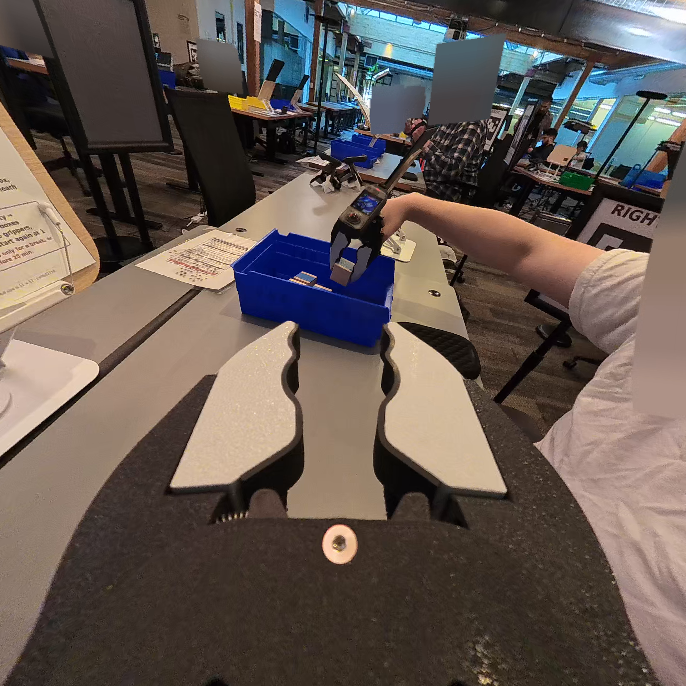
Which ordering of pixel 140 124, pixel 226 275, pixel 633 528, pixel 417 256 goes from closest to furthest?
pixel 633 528
pixel 226 275
pixel 140 124
pixel 417 256

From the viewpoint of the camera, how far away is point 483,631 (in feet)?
0.134

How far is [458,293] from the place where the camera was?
2.388 metres

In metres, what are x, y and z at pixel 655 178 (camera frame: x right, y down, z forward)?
(4.413, -2.326, 4.070)

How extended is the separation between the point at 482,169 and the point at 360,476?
7.726 feet

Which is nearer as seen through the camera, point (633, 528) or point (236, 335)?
point (633, 528)

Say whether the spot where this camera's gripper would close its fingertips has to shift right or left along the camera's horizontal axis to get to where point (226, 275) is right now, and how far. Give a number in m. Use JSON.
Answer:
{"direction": "left", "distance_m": 0.260}

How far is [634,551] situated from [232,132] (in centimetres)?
170.7

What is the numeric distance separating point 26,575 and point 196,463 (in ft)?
1.096

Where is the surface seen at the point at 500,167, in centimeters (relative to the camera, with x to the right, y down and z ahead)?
(98.6, -109.6, 179.9)

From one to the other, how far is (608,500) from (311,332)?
1.524ft

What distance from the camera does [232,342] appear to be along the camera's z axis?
1.622 ft

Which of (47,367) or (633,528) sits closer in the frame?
(633,528)

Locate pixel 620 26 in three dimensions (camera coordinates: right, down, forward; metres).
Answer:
(3.856, -4.396, 3.995)

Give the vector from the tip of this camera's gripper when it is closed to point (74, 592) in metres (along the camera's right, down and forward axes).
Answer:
(-0.042, 0.048, -0.098)

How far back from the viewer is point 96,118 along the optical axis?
669 millimetres

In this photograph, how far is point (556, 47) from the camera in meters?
4.896

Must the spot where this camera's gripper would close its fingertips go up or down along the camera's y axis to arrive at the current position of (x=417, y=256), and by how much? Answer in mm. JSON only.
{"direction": "up", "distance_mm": 306}

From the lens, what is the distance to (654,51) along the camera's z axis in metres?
4.060

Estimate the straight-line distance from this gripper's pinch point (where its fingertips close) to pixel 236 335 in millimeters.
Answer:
411

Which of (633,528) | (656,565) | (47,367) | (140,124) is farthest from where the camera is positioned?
(140,124)

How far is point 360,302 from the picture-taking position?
0.479 metres

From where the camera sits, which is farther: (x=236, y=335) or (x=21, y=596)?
(x=236, y=335)

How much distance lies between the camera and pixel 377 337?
52.8cm

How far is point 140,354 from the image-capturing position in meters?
0.436

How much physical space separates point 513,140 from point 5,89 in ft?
8.813

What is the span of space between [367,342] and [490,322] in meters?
1.912
